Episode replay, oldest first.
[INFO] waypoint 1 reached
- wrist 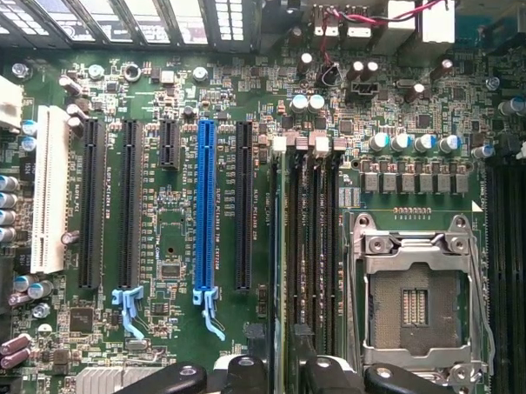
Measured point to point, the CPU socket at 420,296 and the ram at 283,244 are 83 mm apart.
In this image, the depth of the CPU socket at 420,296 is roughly 189 mm.
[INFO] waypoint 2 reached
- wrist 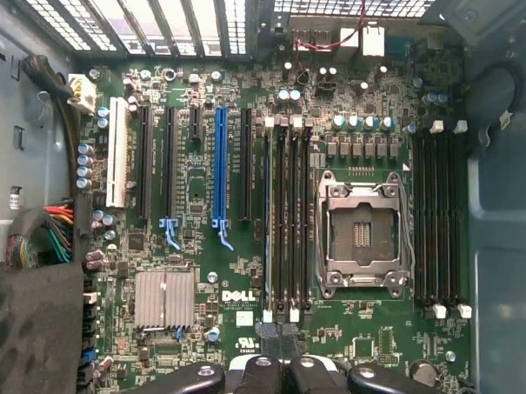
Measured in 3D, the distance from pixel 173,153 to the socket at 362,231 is 167 mm.
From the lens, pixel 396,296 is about 279 mm away.
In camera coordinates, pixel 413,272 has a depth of 277 mm.
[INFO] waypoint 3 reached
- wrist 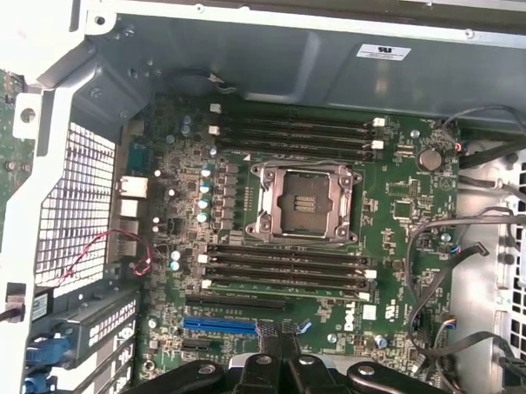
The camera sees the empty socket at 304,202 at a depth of 317 mm.
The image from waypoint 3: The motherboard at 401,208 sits 320 mm from the camera.
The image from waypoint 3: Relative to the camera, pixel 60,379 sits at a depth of 203 mm.
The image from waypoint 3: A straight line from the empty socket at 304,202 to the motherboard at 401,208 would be 92 mm long.
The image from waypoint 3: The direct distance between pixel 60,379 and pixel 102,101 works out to 176 mm.
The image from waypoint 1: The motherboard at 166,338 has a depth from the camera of 184 mm.
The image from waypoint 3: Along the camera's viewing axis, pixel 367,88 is 275 mm out.
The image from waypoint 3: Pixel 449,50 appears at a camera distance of 206 mm.
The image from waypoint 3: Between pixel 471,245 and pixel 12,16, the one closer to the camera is pixel 12,16.
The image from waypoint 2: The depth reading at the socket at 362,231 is 281 mm.
